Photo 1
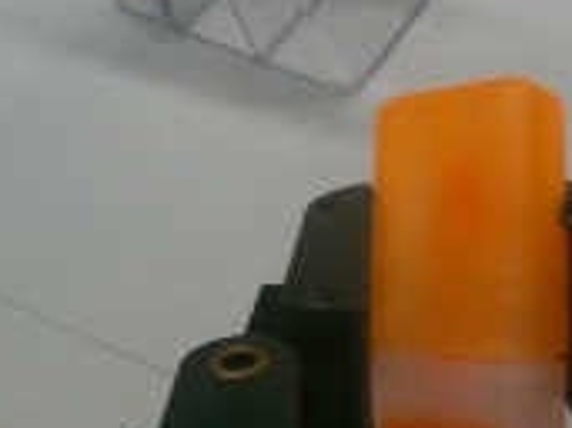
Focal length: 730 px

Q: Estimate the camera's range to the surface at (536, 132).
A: 9.1 cm
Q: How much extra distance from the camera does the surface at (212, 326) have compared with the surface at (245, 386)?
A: 15.4 cm
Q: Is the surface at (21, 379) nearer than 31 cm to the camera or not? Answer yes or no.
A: yes
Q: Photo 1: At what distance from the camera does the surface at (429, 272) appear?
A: 9.1 cm
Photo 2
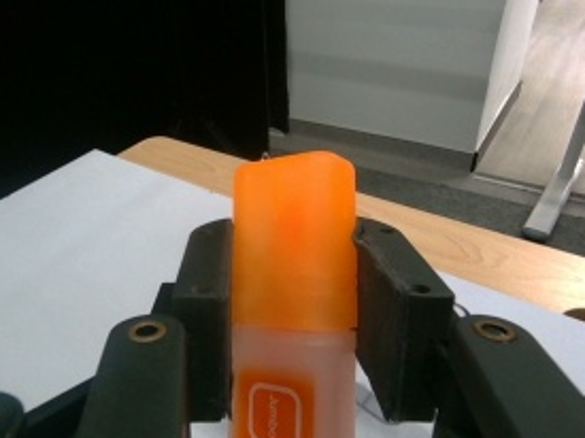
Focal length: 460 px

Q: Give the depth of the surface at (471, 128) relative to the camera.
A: 160.5 cm
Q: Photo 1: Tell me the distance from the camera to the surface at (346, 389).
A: 7.8 cm
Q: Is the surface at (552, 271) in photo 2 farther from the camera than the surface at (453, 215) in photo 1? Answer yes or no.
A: yes
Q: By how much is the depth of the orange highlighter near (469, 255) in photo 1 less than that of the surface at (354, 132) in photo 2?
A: 175.8 cm
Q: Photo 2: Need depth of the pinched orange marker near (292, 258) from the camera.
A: 9.3 cm
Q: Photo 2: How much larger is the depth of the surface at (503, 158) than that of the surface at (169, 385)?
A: 168.2 cm
